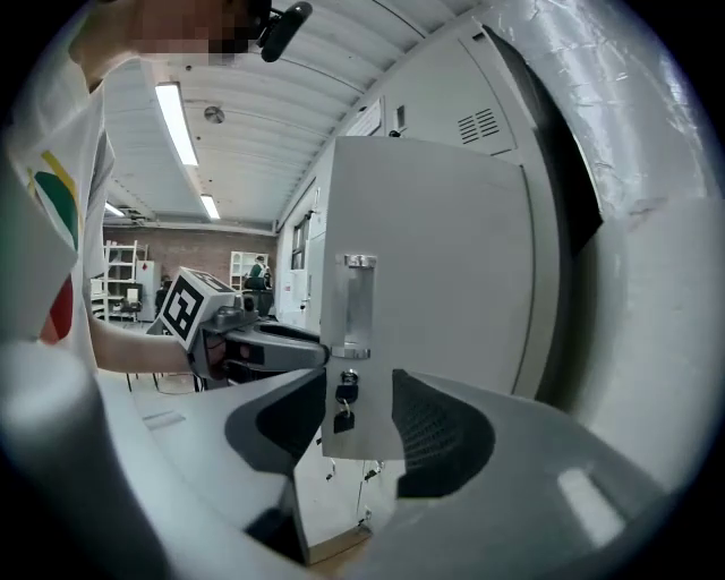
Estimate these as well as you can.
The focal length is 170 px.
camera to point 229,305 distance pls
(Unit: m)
0.186
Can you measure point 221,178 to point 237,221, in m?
1.819
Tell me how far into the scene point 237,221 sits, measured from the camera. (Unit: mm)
3744
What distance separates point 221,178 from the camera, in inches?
84.0
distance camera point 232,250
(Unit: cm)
385.9
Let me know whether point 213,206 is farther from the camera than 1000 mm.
yes
